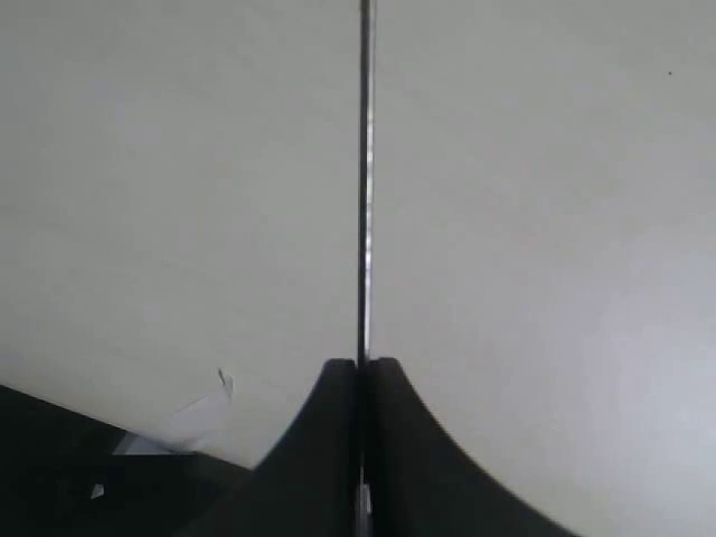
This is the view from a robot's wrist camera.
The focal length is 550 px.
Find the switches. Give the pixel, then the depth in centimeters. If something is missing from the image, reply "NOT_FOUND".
NOT_FOUND
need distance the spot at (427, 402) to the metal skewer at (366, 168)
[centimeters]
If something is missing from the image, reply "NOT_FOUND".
Best guess: 12.0 cm.
